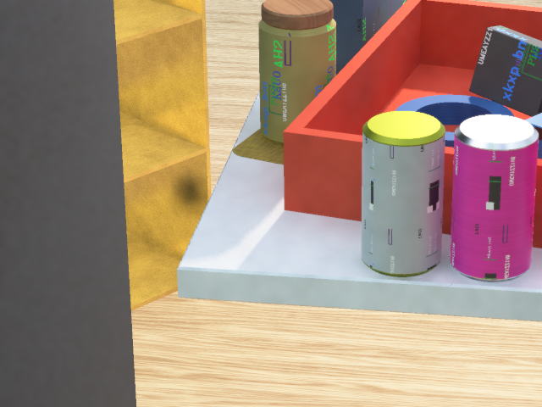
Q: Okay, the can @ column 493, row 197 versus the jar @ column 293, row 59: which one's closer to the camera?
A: The can.
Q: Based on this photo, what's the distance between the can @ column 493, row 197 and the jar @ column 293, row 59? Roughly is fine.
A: Around 0.3 m.
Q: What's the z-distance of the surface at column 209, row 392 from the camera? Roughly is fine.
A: Around 2.4 m.
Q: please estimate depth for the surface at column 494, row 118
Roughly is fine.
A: Around 1.3 m.
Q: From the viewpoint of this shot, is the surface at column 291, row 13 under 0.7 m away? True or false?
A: False.
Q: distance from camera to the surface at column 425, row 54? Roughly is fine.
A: Around 1.8 m.
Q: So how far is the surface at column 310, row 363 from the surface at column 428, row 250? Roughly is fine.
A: Around 1.2 m.
